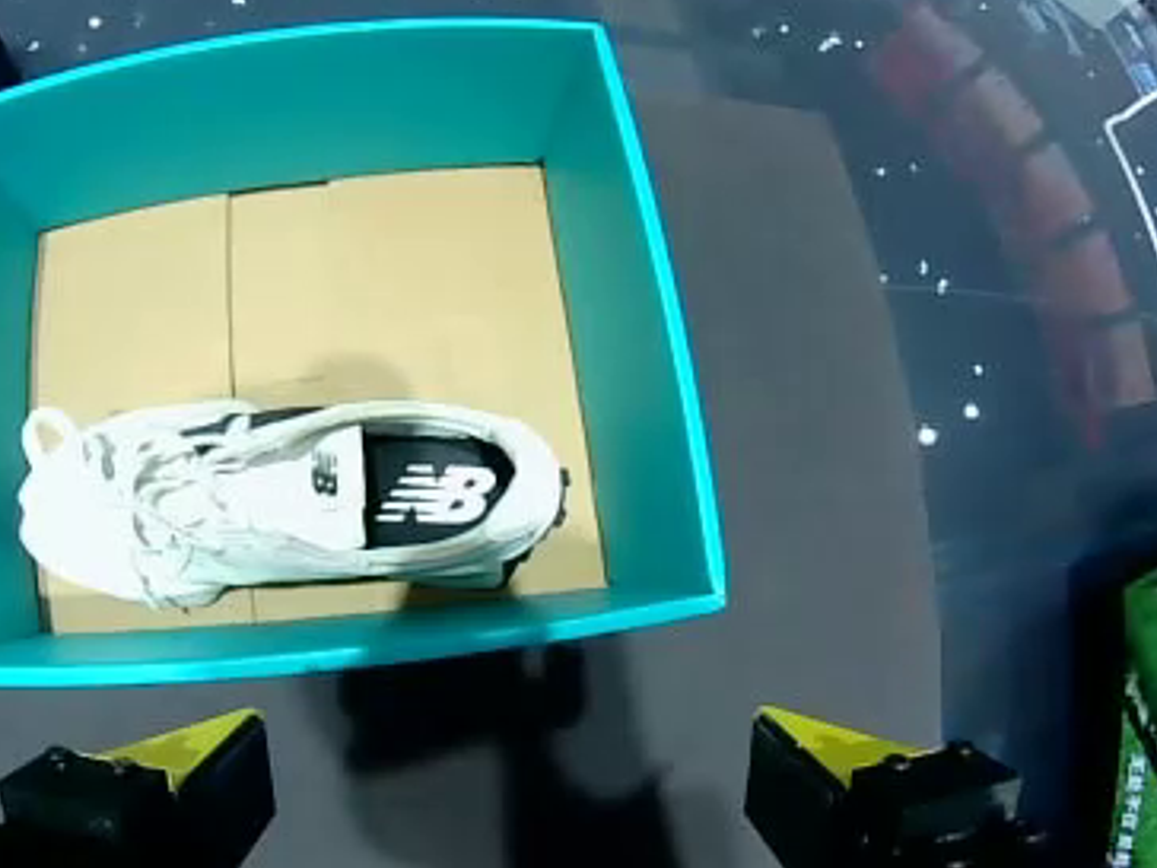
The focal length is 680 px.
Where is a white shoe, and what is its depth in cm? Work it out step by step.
Pixel: (287, 497)
Opposite edges: (295, 408), (295, 586)
Apparent span = 586 - 408 = 178 px
True span: about 7.9 cm
Depth = focal length * true span / apparent span = 680 * 7.9 / 178 = 30.2 cm
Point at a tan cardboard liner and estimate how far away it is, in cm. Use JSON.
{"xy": [398, 275], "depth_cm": 40.3}
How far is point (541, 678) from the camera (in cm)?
39.1
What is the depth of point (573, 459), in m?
0.408
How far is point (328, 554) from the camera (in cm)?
27.9
